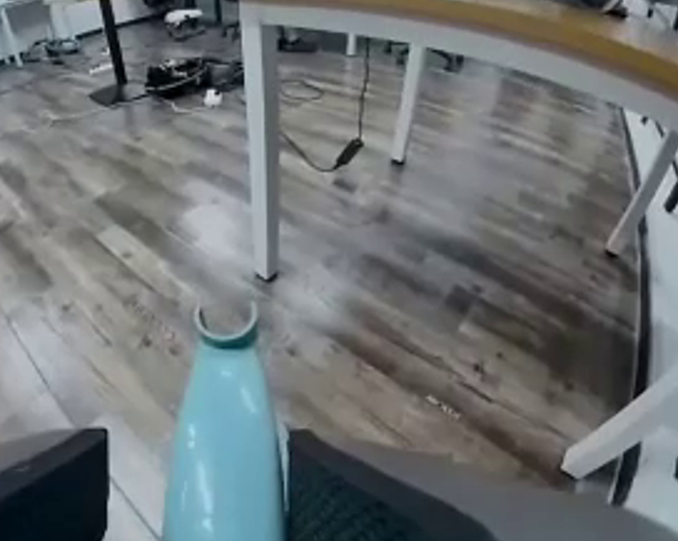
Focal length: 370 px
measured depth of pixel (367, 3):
0.491 m
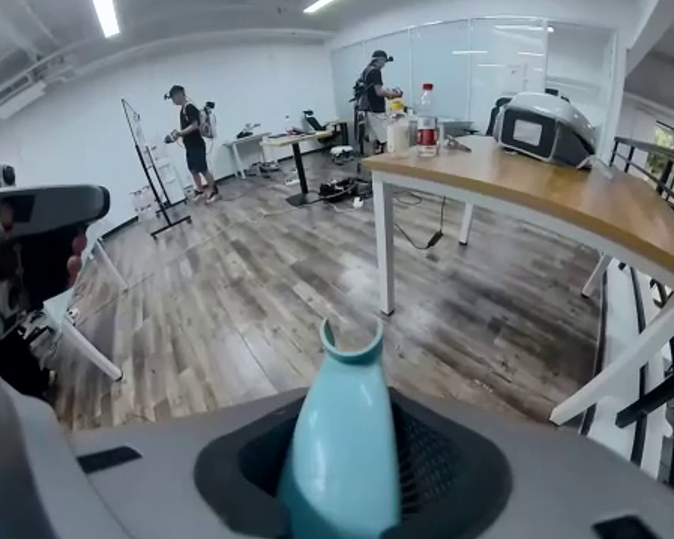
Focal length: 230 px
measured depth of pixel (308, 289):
1.445 m
